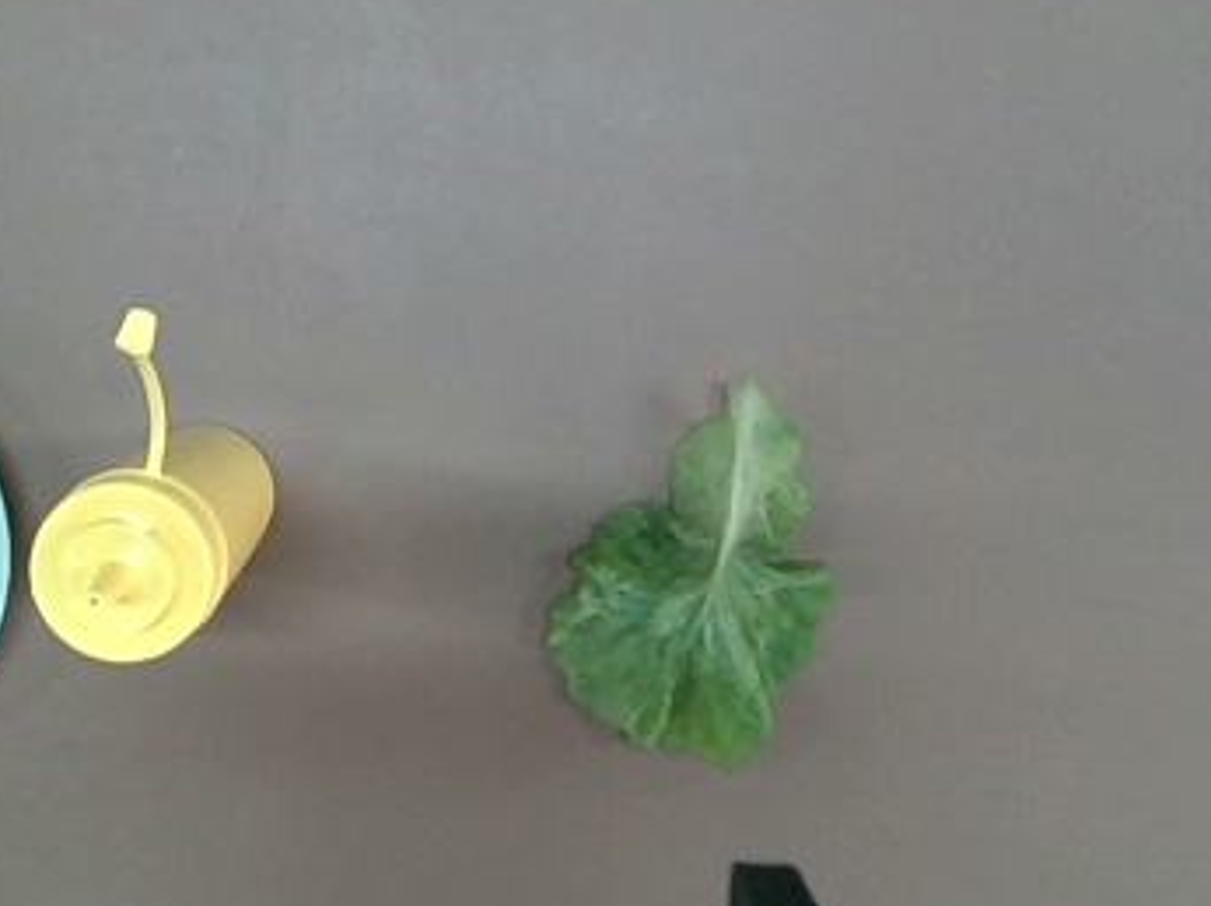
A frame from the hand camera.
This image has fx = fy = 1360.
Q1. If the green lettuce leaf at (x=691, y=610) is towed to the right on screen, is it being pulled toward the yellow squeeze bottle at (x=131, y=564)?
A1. No

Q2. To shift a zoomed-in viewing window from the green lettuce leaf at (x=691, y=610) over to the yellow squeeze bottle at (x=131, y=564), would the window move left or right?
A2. Left

